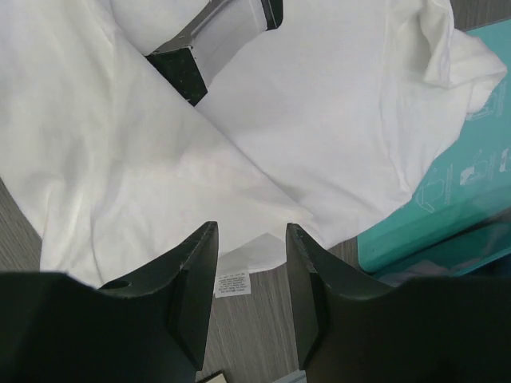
How far ahead of your fingertips is the teal folding board located at (464, 189), counting only the way the gripper faces, in cm?
Answer:
17.4 centimetres
How much space is there between your fingertips and the cloth located at (114, 167), in cm?
Answer:
13.1 centimetres
Before grasping the teal folding board located at (464, 189), does the gripper need to go left?
Answer:
no
